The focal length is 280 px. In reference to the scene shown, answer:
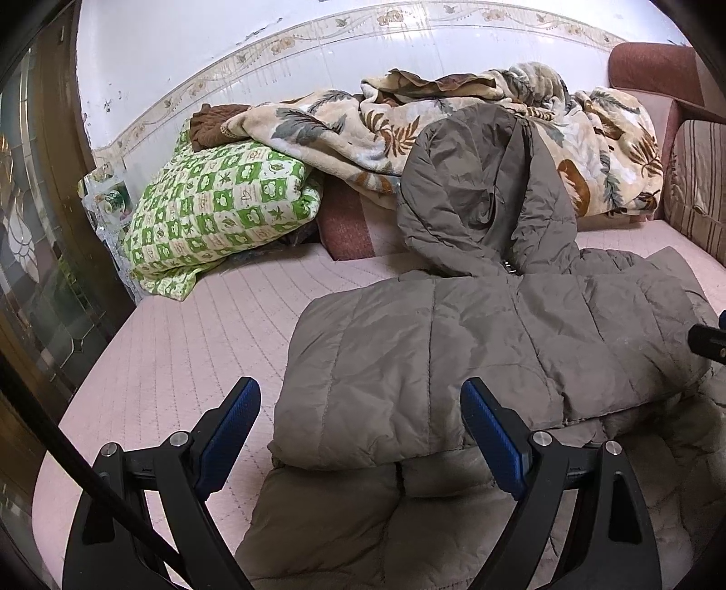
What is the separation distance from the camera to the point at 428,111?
1.446 ft

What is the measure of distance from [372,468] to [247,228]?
1.367ft

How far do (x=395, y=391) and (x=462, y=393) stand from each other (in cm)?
6.1

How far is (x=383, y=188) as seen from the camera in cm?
41.6

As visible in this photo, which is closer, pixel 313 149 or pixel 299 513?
pixel 299 513

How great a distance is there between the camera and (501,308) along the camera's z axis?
207 mm

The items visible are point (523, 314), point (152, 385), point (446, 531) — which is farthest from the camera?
point (152, 385)

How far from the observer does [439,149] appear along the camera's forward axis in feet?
1.12

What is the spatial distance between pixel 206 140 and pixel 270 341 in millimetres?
491

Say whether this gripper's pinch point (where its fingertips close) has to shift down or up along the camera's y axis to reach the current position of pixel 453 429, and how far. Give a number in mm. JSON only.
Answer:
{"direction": "down", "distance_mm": 35}

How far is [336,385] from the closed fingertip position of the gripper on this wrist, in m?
0.06

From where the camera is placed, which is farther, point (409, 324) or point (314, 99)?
point (314, 99)

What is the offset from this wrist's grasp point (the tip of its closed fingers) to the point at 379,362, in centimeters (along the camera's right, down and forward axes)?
(1.3, 0.6, 5.9)

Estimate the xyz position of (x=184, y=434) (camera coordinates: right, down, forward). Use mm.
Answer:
(-55, 41, 68)

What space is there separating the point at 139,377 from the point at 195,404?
0.17 m

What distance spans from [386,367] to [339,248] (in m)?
0.38

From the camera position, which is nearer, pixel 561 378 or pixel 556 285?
pixel 561 378

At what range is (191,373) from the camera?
32.3 cm

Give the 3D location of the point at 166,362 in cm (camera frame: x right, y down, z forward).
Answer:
(-30.5, 9.2, 35.3)

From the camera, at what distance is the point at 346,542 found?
119mm

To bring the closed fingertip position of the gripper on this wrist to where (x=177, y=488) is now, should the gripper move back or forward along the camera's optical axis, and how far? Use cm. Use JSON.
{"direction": "back", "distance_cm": 8.4}

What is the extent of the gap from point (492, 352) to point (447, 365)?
0.103ft

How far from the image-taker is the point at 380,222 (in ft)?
1.60

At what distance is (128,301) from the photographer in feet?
2.46

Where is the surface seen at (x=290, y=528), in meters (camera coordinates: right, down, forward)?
(-0.044, 0.141, 0.130)

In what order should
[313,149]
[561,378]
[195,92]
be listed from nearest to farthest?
[561,378] → [313,149] → [195,92]

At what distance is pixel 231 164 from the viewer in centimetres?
40.4
